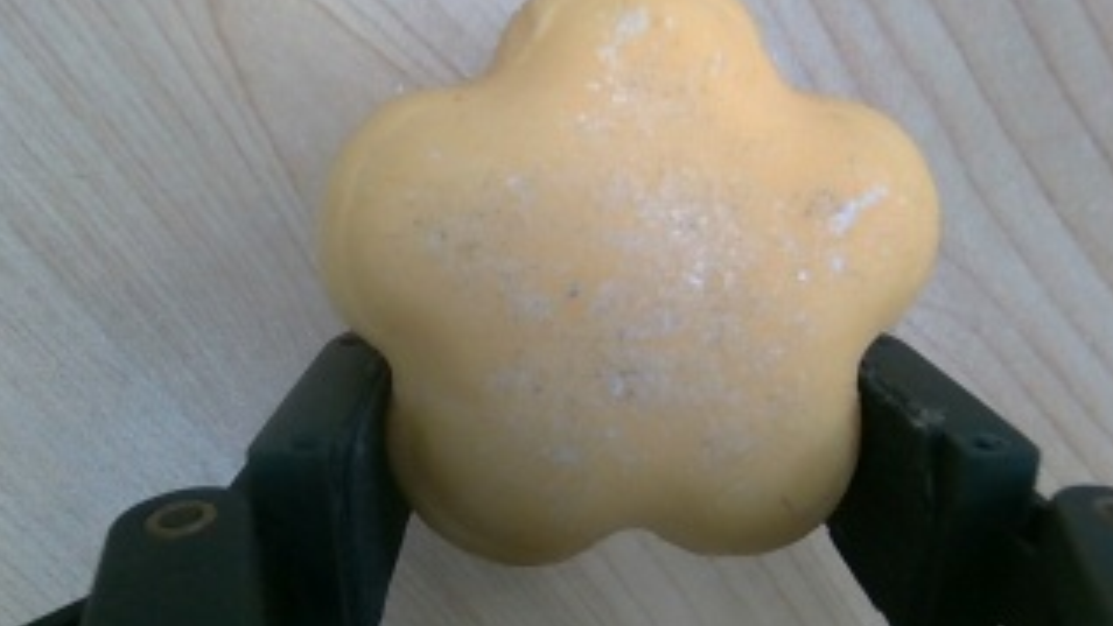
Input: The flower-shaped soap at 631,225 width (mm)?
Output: approximately 59 millimetres
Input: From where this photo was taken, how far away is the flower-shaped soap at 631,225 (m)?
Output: approximately 0.068 metres
